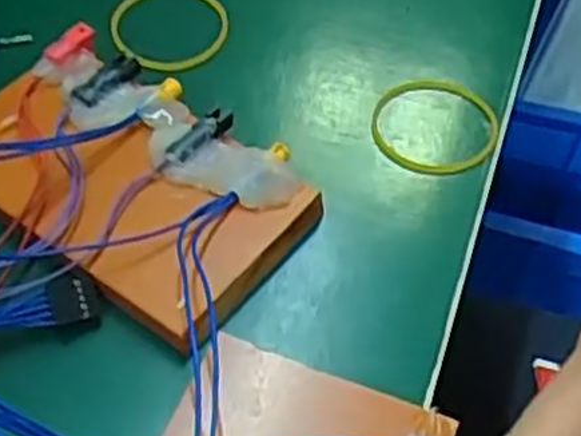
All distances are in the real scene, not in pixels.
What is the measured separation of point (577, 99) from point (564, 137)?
0.075 m

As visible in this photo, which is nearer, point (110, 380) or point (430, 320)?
point (110, 380)

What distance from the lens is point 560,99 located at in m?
0.754

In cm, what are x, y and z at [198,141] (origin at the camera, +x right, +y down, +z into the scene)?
(-3.1, -2.6, 31.6)

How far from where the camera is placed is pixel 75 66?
0.340 m

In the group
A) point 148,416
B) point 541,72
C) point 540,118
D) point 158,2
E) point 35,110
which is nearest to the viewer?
point 148,416

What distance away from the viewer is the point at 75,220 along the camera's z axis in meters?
0.306

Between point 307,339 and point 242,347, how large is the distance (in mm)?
25

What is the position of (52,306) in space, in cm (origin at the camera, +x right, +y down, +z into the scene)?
(-7.2, 2.7, 28.5)

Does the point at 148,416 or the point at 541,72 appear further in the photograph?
the point at 541,72

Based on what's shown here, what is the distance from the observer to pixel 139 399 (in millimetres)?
274

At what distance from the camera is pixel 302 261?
307mm

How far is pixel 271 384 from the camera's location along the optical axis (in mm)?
268

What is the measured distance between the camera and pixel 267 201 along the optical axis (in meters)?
0.307

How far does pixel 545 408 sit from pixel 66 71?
0.201 meters

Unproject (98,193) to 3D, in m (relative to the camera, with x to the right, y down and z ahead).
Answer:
(-0.064, -0.008, 0.313)

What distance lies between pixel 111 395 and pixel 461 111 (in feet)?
0.535

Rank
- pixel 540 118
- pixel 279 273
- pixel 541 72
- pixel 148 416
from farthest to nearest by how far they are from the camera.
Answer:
pixel 541 72 → pixel 540 118 → pixel 279 273 → pixel 148 416

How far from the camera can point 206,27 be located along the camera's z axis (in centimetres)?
38.9

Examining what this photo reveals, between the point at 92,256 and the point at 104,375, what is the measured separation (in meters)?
0.037

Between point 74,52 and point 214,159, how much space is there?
0.073 m

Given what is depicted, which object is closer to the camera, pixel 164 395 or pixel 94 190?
pixel 164 395

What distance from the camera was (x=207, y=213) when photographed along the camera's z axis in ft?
0.983
